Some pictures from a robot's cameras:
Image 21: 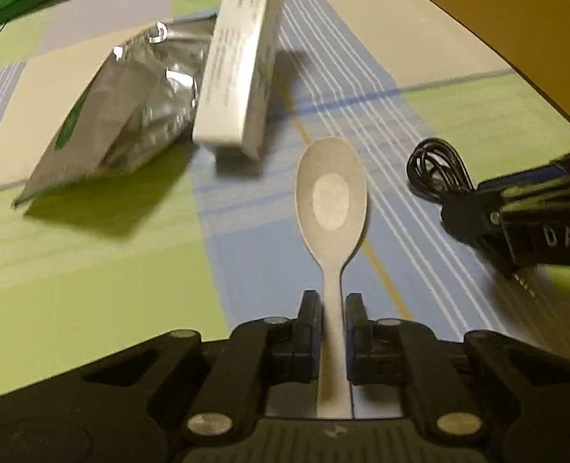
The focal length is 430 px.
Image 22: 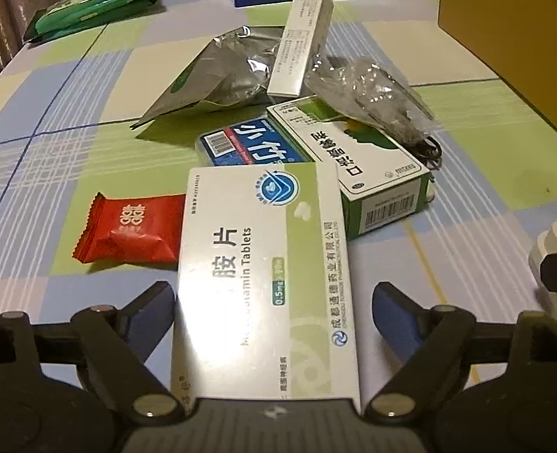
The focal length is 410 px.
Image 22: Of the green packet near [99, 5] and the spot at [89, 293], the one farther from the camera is the green packet near [99, 5].
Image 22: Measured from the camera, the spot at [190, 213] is 180 millimetres away.
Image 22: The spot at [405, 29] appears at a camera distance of 451 millimetres.
